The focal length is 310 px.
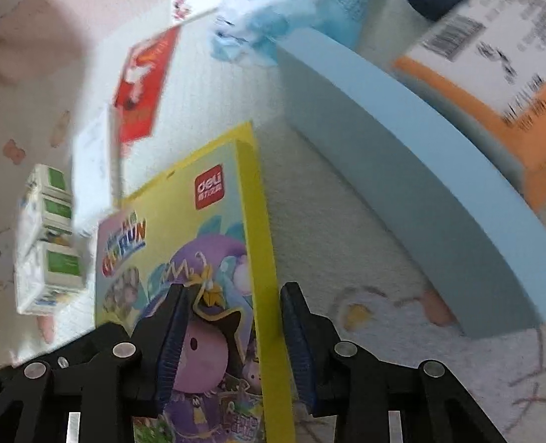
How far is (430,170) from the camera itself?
8.6cm

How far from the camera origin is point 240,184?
12.3 cm

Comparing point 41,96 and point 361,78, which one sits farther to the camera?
point 41,96

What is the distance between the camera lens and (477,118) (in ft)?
0.278

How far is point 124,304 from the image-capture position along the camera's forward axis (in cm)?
14.5

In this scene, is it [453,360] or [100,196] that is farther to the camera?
[100,196]

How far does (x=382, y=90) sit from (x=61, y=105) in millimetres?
479

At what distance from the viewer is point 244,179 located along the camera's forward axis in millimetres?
126

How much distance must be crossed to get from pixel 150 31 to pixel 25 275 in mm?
307

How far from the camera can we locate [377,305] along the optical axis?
0.424 ft

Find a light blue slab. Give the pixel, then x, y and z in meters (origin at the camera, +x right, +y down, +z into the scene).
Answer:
(404, 164), at (0.046, -0.019, 0.098)

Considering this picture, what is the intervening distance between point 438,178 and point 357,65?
5.7cm

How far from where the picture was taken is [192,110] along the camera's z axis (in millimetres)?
214

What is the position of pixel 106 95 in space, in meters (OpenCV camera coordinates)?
(-0.191, -0.149, 0.296)

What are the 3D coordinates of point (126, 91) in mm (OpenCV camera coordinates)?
(-151, -139, 274)

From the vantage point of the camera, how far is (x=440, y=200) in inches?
3.50

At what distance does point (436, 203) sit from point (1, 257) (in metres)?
0.559

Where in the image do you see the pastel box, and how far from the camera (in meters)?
[215,214], 0.126 meters

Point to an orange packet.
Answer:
(528, 60)

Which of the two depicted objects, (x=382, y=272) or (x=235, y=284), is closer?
(x=235, y=284)
